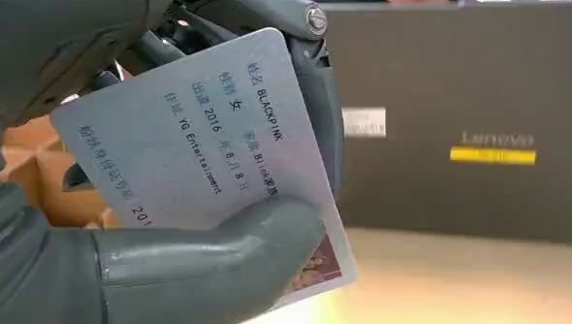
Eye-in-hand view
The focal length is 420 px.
Seen from the camera, of the point at column 529, row 119 and the point at column 409, row 187 the further one is the point at column 409, row 187.
From the viewpoint of this photo, the point at column 472, row 66 is 33.9 centimetres away.
From the look of it, the point at column 393, row 78 is 36.0 centimetres from the camera.
Comparing the point at column 531, row 83 with the point at column 516, row 236, the nearer to the camera is the point at column 531, row 83.
The point at column 568, row 19 is at a depth of 30.2 centimetres.
In the real scene, the point at column 568, row 19 and the point at column 409, row 187 are separated by 19.7 centimetres, point to point.
Going straight from the point at column 529, row 119 to the point at column 393, row 78 covers 12.5 centimetres.
